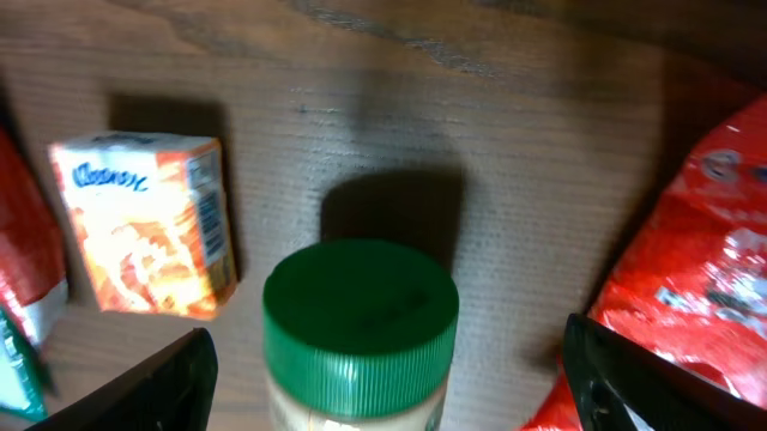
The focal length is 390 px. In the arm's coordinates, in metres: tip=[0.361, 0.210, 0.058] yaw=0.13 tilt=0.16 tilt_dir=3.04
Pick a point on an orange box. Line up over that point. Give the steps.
Orange box: at (139, 181)
Where the gripper would land: (396, 283)
Error right in the image ~ -0.091 m
Error up in the image ~ 0.027 m
Image right, in the arm's axes = (cos(yaw), sin(yaw)) = (cos(0.13), sin(0.13)) = (0.992, 0.130)
Image up, in the arm's axes = (-sin(yaw), cos(yaw)) = (-0.130, 0.992)
Move = error right * image right + error up * image up = -0.091 * (0.992, 0.130) + 0.027 * (-0.130, 0.992) = (-0.094, 0.015) m
Goal = tip + move = (0.361, 0.210) + (-0.094, 0.015) = (0.267, 0.225) m
Distance to move = sqrt((-0.094)**2 + 0.015**2) = 0.095 m
Lined up before the move (within 0.02 m)? 0.095 >= 0.02, so no
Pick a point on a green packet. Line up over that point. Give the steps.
Green packet: at (19, 376)
Where the gripper would land: (396, 283)
Error right in the image ~ -0.221 m
Error up in the image ~ -0.105 m
Image right, in the arm's axes = (cos(yaw), sin(yaw)) = (cos(0.13), sin(0.13)) = (0.992, 0.130)
Image up, in the arm's axes = (-sin(yaw), cos(yaw)) = (-0.130, 0.992)
Move = error right * image right + error up * image up = -0.221 * (0.992, 0.130) + (-0.105) * (-0.130, 0.992) = (-0.206, -0.133) m
Goal = tip + move = (0.361, 0.210) + (-0.206, -0.133) = (0.155, 0.077) m
Distance to move = sqrt((-0.206)**2 + (-0.133)**2) = 0.245 m
Lined up before the move (within 0.02 m)? 0.245 >= 0.02, so no
